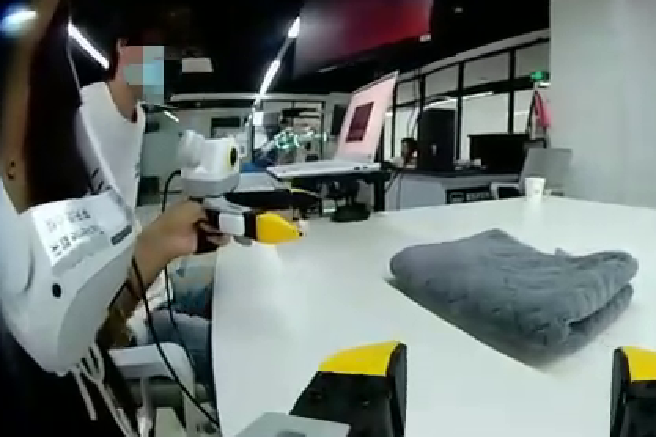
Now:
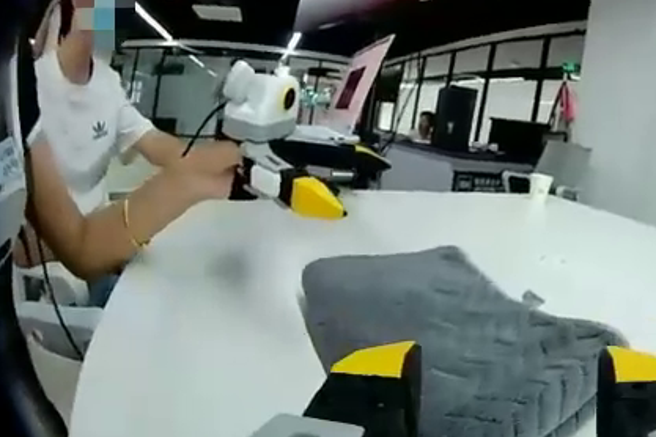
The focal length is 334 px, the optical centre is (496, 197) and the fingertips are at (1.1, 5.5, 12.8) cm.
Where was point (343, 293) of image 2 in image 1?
[433, 264]
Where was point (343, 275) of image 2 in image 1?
[426, 256]
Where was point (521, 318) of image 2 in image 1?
[560, 260]
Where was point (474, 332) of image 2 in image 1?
[533, 270]
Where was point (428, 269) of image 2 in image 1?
[484, 244]
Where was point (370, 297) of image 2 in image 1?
[452, 264]
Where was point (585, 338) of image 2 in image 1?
[609, 259]
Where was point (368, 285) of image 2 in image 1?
[447, 258]
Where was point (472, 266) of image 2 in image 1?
[514, 239]
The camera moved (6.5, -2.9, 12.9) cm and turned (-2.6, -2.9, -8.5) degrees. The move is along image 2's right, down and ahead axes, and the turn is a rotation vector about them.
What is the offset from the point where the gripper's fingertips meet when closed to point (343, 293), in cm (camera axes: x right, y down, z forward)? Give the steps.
Match in image 1: (433, 264)
Lens distortion: too large to triangulate
Estimated depth ≈ 24.7 cm
Right of the camera ≈ -12.6 cm
Down from the camera ≈ 7.9 cm
Offset = (right, down, depth) - fingertips = (-12.6, 7.9, 24.7) - (1.1, 5.5, 12.8) = (-13.7, 2.4, 11.9) cm
Between the fingers? no
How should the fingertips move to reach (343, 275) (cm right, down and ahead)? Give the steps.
Match in image 1: (426, 256)
Lens distortion: too large to triangulate
Estimated depth ≈ 27.4 cm
Right of the camera ≈ -13.8 cm
Down from the camera ≈ 7.1 cm
Offset = (right, down, depth) - fingertips = (-13.8, 7.1, 27.4) - (1.1, 5.5, 12.8) = (-14.9, 1.6, 14.6) cm
Between the fingers? no
